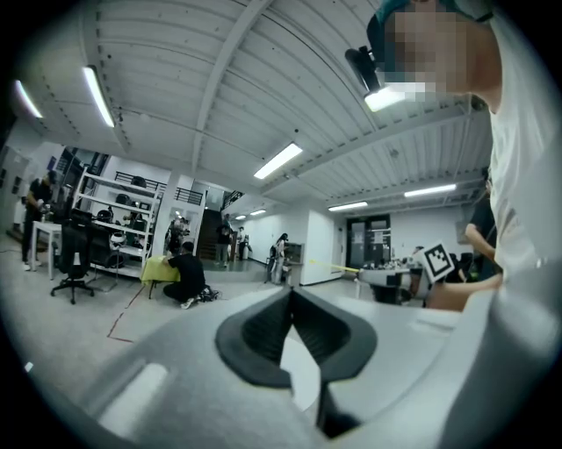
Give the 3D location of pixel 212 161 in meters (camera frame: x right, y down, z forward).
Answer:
(-1.760, -1.486, 2.789)

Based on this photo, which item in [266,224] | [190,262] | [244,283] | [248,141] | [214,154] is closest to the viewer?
[190,262]

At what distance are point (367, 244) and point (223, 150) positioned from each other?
583.1 centimetres

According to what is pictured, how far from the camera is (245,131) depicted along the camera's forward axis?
6.281 feet

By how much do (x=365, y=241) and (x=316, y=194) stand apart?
118.38 inches

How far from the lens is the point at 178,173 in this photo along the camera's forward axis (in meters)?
2.70

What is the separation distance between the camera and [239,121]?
67.32 inches

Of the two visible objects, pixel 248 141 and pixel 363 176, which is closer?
pixel 248 141

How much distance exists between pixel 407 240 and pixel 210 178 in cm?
672.3

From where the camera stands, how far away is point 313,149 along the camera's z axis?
7.374 ft

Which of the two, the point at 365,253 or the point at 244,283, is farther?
the point at 365,253

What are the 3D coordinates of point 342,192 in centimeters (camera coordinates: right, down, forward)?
(175.4, -95.3, 385.1)

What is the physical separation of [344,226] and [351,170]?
329.7cm

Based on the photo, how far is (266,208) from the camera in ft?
17.95

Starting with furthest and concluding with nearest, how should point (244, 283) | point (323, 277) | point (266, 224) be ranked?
point (266, 224) > point (323, 277) > point (244, 283)

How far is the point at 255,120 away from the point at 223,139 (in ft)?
2.64

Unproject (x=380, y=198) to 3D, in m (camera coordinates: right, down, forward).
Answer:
(3.252, -0.842, 3.913)

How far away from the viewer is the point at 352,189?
11.787 ft

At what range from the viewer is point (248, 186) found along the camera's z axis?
3.87 m

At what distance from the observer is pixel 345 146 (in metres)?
1.96

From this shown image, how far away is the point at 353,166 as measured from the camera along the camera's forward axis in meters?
2.56

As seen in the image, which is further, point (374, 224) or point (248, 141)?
point (374, 224)

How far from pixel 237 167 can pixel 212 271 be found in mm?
2767
